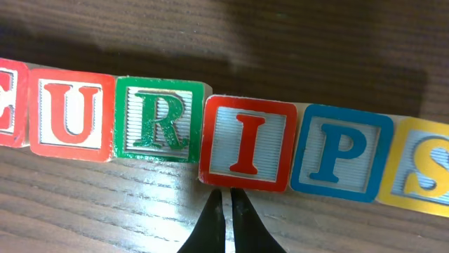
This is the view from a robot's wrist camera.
is the block at <250, 124> less than 1 cm across
Format: JSON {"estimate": false}
Does the cube at <72, 95> measure wider than 4 cm? Format: JSON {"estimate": false}
To get the cube at <72, 95> over to the block at <250, 124>, would it have to go right or left in the image? Format: JSON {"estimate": "right"}
